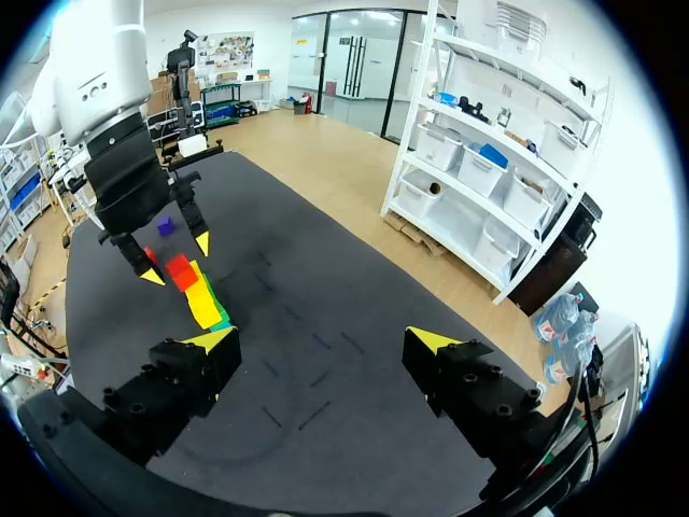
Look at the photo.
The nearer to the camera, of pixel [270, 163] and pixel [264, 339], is pixel [264, 339].
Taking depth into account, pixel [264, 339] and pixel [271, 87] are 4.61 m apart.
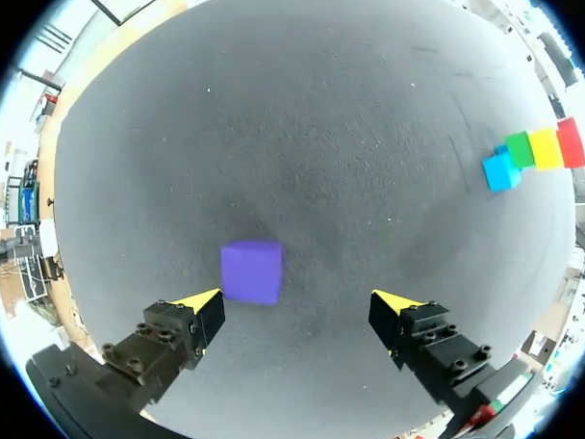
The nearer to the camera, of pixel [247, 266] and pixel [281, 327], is pixel [247, 266].
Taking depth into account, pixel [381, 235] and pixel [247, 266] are 0.09 m apart.
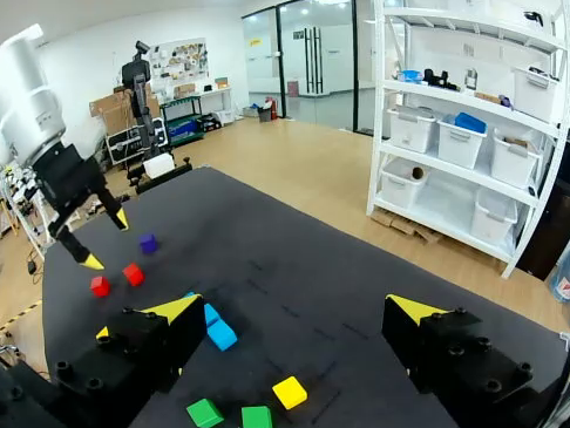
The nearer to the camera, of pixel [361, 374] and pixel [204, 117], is pixel [361, 374].
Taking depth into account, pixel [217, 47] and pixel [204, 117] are 1.36 m apart.
